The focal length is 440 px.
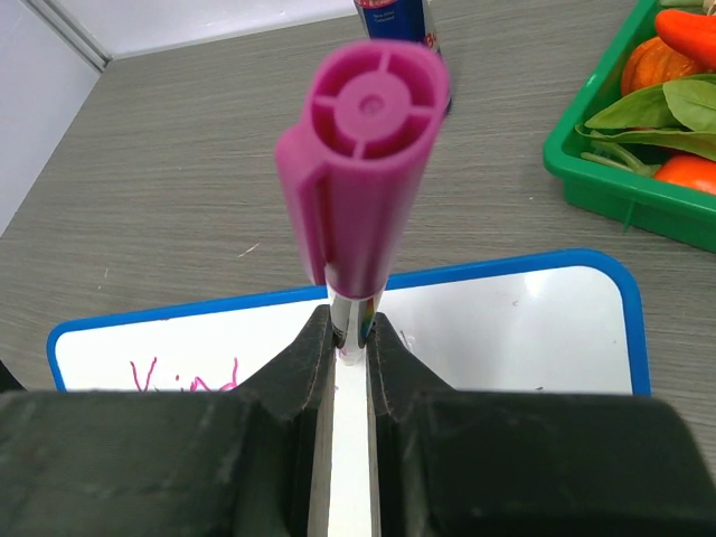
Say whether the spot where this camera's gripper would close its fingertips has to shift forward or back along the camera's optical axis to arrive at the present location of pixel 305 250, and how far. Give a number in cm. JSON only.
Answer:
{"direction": "back", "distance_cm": 8.5}

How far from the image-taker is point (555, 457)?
0.104ft

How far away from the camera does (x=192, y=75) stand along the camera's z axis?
595 mm

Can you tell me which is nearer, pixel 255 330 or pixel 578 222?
pixel 255 330

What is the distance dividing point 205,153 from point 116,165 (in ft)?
0.485

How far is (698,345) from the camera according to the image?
0.261m

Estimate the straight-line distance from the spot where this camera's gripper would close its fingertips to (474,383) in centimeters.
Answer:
7.0

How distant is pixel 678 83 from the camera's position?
9.93 inches

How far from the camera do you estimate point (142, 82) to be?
63.8cm

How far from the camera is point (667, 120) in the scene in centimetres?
27.8

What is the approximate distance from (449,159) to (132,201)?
376 millimetres

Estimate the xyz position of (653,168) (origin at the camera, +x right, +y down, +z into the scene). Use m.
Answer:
(0.192, -0.065, 0.283)

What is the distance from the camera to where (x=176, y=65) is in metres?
0.624

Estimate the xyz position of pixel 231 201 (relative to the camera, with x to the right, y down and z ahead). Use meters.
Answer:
(-0.135, -0.069, 0.459)

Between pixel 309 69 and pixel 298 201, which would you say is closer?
pixel 298 201

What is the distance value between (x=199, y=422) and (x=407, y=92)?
3.5cm

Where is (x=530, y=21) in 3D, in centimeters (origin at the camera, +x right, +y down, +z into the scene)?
(16.6, -23.9, 42.1)

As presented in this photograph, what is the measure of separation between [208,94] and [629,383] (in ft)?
1.847

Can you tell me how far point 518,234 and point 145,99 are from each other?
0.551 metres

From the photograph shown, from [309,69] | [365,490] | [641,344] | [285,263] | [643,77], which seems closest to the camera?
[641,344]

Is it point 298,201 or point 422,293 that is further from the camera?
point 422,293

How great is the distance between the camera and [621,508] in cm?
3.0

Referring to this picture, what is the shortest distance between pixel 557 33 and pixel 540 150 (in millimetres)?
137

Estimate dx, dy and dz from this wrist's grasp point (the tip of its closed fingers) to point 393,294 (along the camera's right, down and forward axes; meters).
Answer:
(0.017, -0.006, 0.041)

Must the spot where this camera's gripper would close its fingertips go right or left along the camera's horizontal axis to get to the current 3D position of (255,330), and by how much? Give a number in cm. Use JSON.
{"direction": "left", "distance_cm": 4.8}

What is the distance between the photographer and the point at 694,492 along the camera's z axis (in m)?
0.030

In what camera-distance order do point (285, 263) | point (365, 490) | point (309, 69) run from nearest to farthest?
1. point (365, 490)
2. point (285, 263)
3. point (309, 69)
